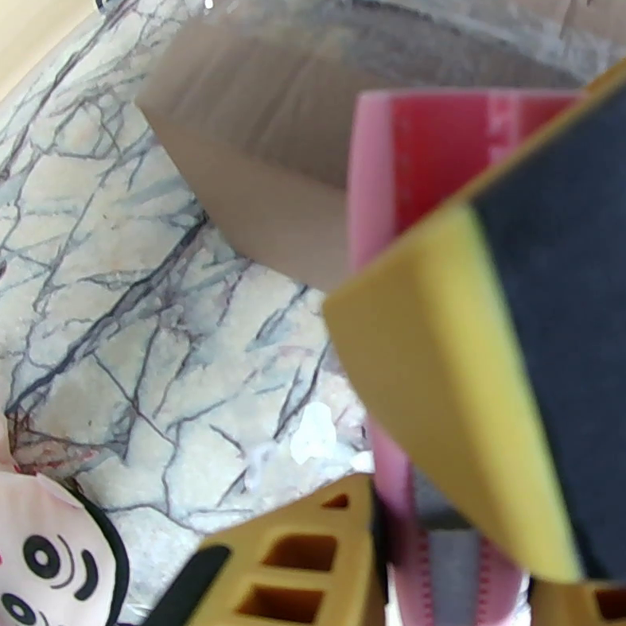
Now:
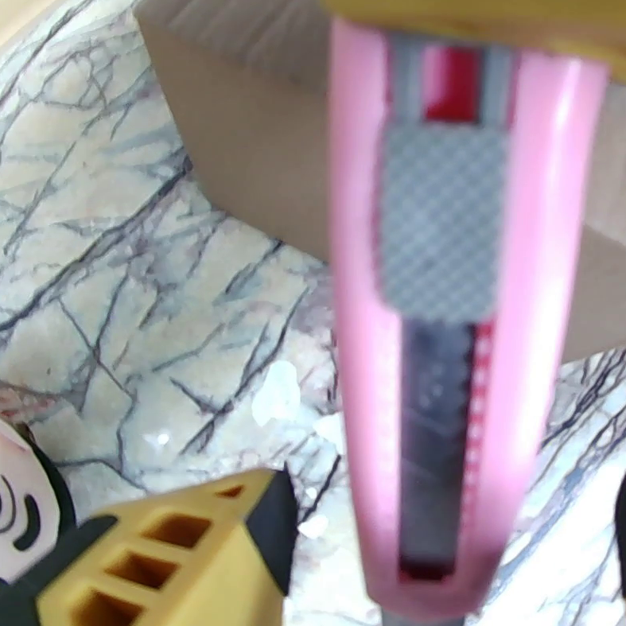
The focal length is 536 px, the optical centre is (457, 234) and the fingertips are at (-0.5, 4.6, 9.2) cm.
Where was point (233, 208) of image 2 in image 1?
[256, 255]
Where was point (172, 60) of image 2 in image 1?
[178, 143]
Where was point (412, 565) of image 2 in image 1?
out of view
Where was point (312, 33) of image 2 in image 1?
[318, 120]
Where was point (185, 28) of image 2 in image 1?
[189, 118]
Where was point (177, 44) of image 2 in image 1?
[182, 133]
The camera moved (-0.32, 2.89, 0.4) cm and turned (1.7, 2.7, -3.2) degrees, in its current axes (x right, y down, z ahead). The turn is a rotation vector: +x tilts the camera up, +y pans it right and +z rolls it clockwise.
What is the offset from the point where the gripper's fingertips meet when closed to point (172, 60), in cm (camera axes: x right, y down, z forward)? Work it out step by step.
Match in image 1: (178, 143)
Lens distortion: too large to triangulate
Depth: about 15.9 cm
Right of the camera: about -10.0 cm
Down from the camera: about -6.1 cm
From the fingertips = (right, down, depth) - fingertips = (-10.0, -6.1, 15.9) - (-0.5, 4.6, 9.2) = (-9.5, -10.7, 6.7) cm
Is that point where the fingertips would close? no
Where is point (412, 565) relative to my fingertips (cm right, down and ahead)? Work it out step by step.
Match in image 1: out of view, so can't triangulate
Depth: about 7.8 cm
Right of the camera: about -0.8 cm
Down from the camera: about 5.7 cm
From the fingertips = (right, down, depth) - fingertips = (-0.8, 5.7, 7.8) - (-0.5, 4.6, 9.2) = (-0.3, 1.1, -1.4) cm
Is that point where the fingertips would close? yes
